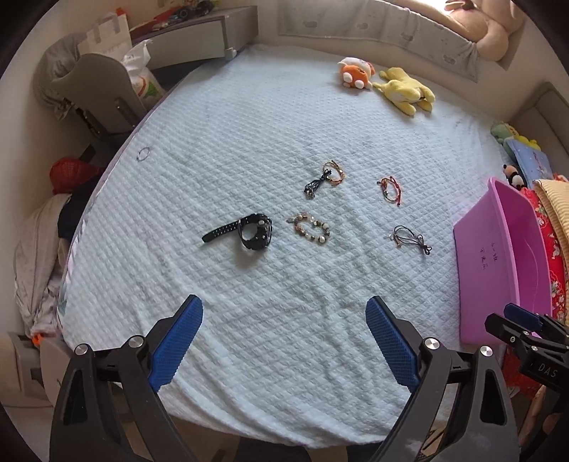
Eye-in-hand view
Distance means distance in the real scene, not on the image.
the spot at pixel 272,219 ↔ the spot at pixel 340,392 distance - 356 mm
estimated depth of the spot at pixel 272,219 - 434 mm
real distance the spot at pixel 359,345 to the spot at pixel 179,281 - 353 mm
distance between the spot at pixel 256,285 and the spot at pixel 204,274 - 100 mm
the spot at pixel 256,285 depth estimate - 381 mm
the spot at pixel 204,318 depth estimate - 352 mm
